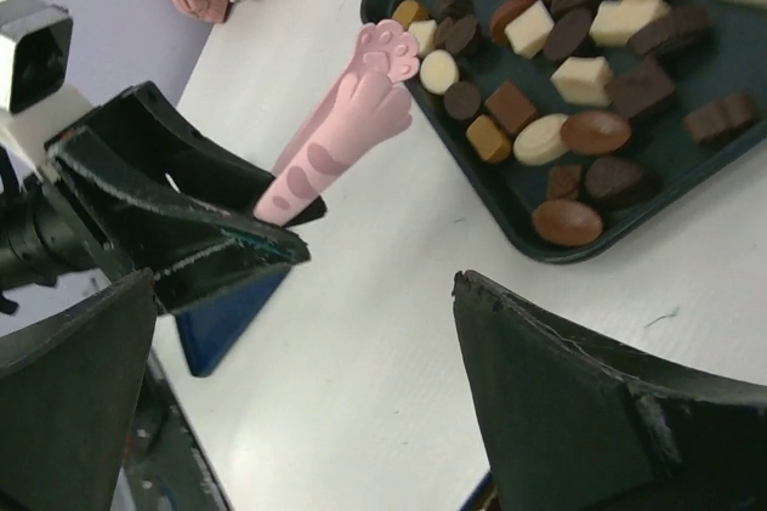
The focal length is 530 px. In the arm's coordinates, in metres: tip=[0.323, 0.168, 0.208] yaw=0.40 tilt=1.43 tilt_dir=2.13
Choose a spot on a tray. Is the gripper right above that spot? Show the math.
Tray: at (762, 58)
Going straight down, the gripper lands at: (590, 373)
Offset right in the image ≈ 0.114 m
Offset up in the image ≈ 0.133 m
Image right, in the arm's axes = (cos(yaw), sin(yaw)) = (cos(0.40), sin(0.40)) = (0.921, 0.389)
Image up, in the arm's axes = (-sin(yaw), cos(yaw)) = (-0.389, 0.921)
Move = offset right * image right + offset up * image up = 0.114 * (0.921, 0.389) + 0.133 * (-0.389, 0.921) = (0.053, 0.167) m
Target = tip + move = (0.323, 0.168) + (0.053, 0.167) = (0.376, 0.335) m
Length of the move = sqrt(0.053^2 + 0.167^2) = 0.175 m
Lined up (within 0.02 m)? 0.175 >= 0.02, so no
